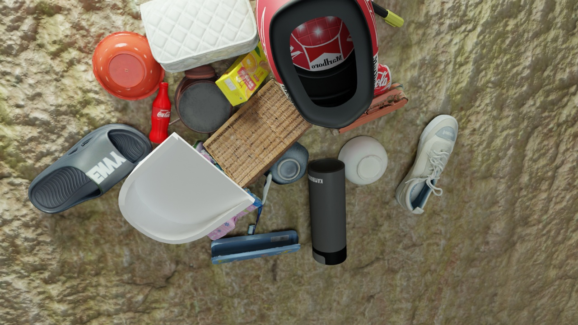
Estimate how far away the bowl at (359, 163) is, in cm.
93.7
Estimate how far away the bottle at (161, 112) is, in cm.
81.5
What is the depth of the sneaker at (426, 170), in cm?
96.2
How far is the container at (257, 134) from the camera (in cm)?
81.8
